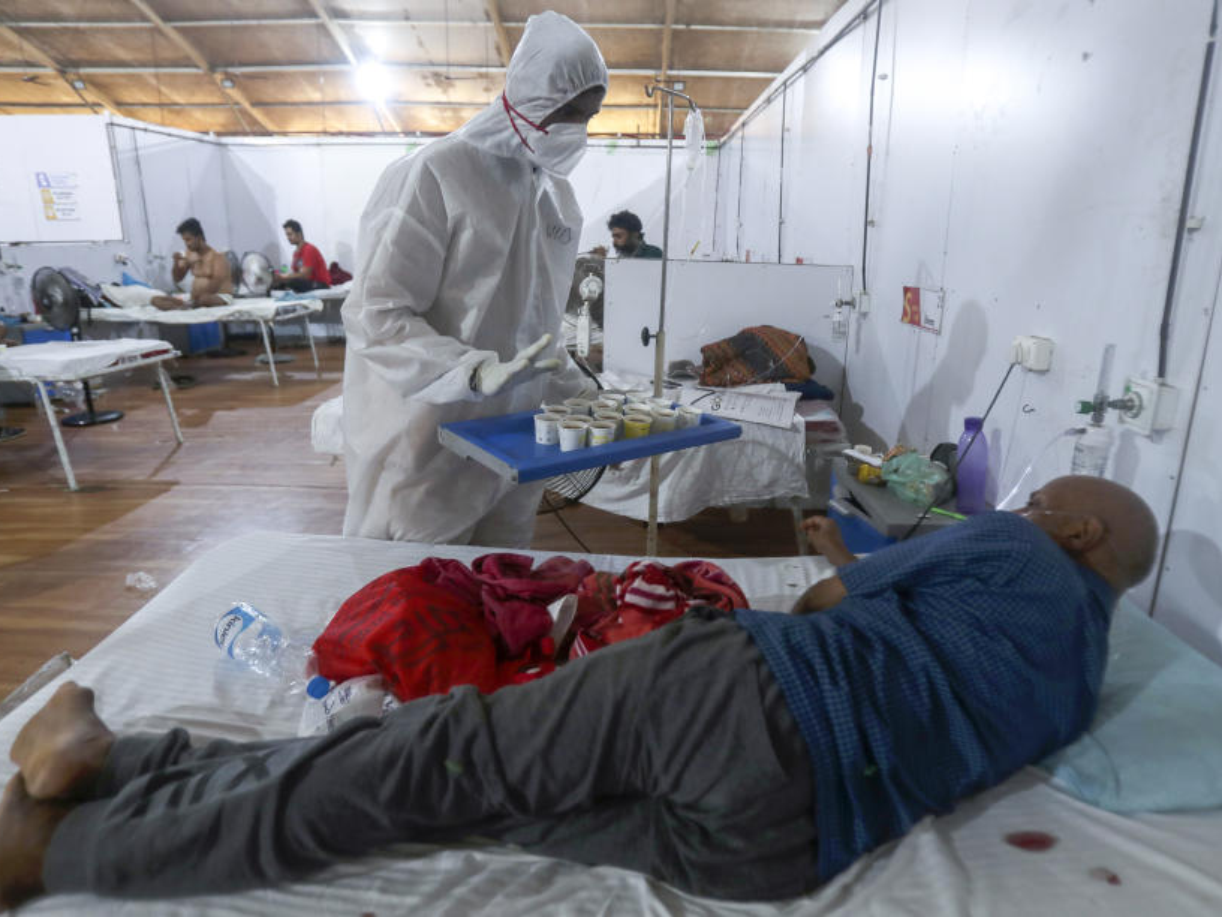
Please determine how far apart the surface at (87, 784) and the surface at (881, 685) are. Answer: Approximately 1.01 m
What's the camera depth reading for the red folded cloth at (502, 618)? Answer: Approximately 1.41 m
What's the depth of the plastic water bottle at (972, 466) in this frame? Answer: Approximately 2.00 m
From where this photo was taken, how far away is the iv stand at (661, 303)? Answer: Approximately 1.90 m
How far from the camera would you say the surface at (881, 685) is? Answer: Approximately 1.10 m
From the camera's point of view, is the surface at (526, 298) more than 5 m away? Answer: No
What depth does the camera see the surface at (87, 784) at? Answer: Approximately 1.13 m
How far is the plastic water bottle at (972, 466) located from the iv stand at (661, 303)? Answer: Approximately 0.80 m
